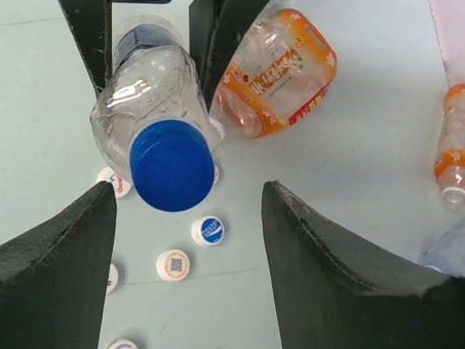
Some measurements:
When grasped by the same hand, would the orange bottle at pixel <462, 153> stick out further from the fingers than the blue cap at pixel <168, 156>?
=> Yes
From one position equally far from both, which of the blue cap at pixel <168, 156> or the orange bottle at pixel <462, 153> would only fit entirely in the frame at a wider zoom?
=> The orange bottle
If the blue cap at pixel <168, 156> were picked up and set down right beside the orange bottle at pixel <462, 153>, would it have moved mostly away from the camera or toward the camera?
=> Away from the camera
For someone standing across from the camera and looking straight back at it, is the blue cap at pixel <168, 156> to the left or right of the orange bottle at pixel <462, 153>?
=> Right
